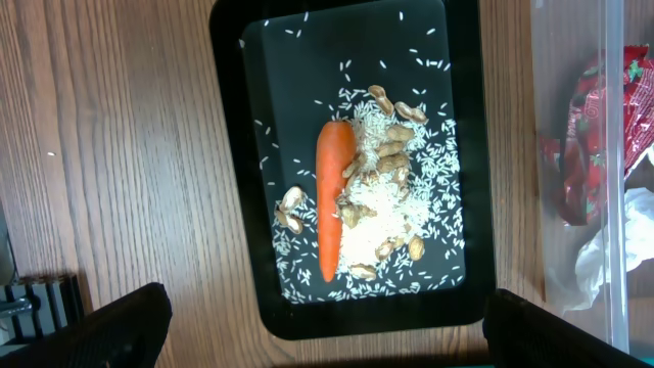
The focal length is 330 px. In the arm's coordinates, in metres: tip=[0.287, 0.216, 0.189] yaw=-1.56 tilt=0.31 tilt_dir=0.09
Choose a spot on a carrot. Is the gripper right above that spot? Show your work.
Carrot: pixel (332, 194)
Spot straight below the gripper: (333, 197)
Error right in the image ≈ -0.001 m
Error up in the image ≈ 0.002 m
Image right, in the arm's axes = (cos(yaw), sin(yaw)) = (cos(-1.56), sin(-1.56)) = (0.011, -1.000)
Image up, in the arm's axes = (-sin(yaw), cos(yaw)) = (1.000, 0.011)
Move = error right × image right + error up × image up = -0.001 × (0.011, -1.000) + 0.002 × (1.000, 0.011) = (0.002, 0.001) m
New position = tip + move = (0.287, 0.216) + (0.002, 0.001) = (0.289, 0.217) m
Length of the move = √(0.002² + 0.001²) = 0.002 m
Lined up (within 0.02 m)? 0.002 < 0.02, so yes
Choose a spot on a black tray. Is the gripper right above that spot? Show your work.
Black tray: pixel (244, 158)
Spot straight below the gripper: (333, 197)
Error right in the image ≈ -0.077 m
Error up in the image ≈ 0.028 m
Image right, in the arm's axes = (cos(yaw), sin(yaw)) = (cos(-1.56), sin(-1.56)) = (0.011, -1.000)
Image up, in the arm's axes = (-sin(yaw), cos(yaw)) = (1.000, 0.011)
Move = error right × image right + error up × image up = -0.077 × (0.011, -1.000) + 0.028 × (1.000, 0.011) = (0.027, 0.077) m
New position = tip + move = (0.287, 0.216) + (0.027, 0.077) = (0.314, 0.293) m
Length of the move = √(0.027² + 0.077²) = 0.082 m
Lined up (within 0.02 m)? 0.082 ≥ 0.02, so no
